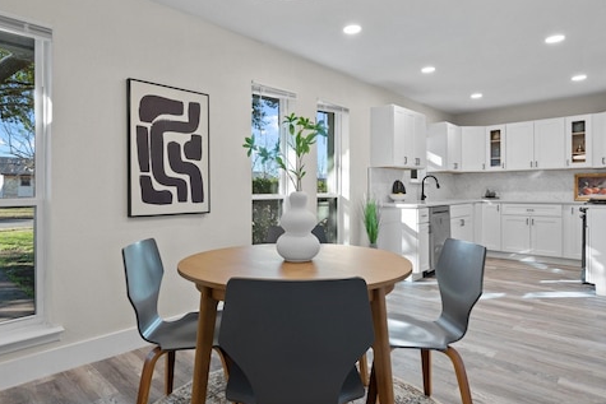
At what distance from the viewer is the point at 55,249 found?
2419 millimetres

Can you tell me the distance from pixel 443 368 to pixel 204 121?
247 cm

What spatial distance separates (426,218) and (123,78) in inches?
153

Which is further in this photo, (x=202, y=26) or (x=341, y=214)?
(x=341, y=214)

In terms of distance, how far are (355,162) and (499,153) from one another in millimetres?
3230

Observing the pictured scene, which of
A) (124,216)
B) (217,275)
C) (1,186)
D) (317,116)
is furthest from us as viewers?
(317,116)

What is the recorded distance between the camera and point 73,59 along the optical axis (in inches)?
96.6

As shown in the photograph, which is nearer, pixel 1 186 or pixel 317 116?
pixel 1 186

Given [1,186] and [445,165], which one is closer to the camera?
[1,186]

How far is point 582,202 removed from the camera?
622cm

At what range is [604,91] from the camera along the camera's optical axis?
5877 mm

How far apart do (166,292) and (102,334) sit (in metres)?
0.53

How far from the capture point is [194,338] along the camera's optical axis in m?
1.74

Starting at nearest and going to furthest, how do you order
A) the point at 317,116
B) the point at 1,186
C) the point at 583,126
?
the point at 1,186 → the point at 317,116 → the point at 583,126

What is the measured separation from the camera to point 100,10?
2579mm

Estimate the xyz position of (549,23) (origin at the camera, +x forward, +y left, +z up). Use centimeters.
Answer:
(341, -207, 151)

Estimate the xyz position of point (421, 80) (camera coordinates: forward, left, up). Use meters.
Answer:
(5.20, -1.53, 1.58)

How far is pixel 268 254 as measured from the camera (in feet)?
6.74

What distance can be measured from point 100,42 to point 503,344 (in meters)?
3.54

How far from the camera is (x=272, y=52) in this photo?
152 inches

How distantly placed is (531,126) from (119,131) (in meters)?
6.21

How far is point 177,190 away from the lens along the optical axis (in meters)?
3.04

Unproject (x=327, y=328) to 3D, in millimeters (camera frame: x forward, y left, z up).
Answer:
(1172, -67, -363)
